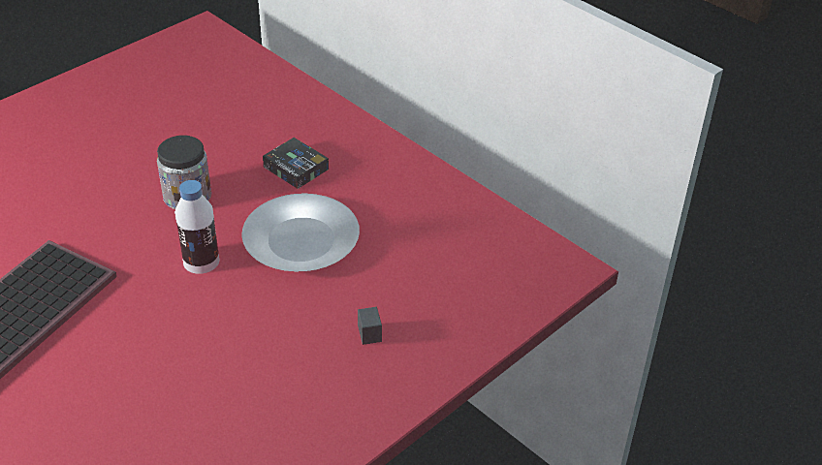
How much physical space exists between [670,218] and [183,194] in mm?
730

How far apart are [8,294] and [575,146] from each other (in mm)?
885

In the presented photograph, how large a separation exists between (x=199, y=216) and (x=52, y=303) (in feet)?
0.775

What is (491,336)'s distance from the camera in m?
1.533

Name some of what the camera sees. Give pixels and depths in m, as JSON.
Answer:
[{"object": "bottle", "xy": [196, 229], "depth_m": 1.557}, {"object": "block", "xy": [369, 325], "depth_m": 1.496}]

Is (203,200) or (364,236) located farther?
(364,236)

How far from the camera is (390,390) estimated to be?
145.8cm

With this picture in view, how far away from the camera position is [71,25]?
3.496 meters

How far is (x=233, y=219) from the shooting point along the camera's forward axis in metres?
1.705

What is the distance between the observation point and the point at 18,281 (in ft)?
5.158

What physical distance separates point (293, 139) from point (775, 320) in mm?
1353

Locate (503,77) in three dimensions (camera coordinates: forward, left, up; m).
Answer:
(1.824, -0.152, 0.254)

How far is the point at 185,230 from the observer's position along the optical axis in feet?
5.119

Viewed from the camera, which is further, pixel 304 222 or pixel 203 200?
pixel 304 222

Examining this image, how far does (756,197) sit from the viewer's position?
2.930 metres

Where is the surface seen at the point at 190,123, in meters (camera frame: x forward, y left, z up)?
(1.886, 0.375, 0.186)

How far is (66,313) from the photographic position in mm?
1533

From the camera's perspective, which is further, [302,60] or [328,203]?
[302,60]
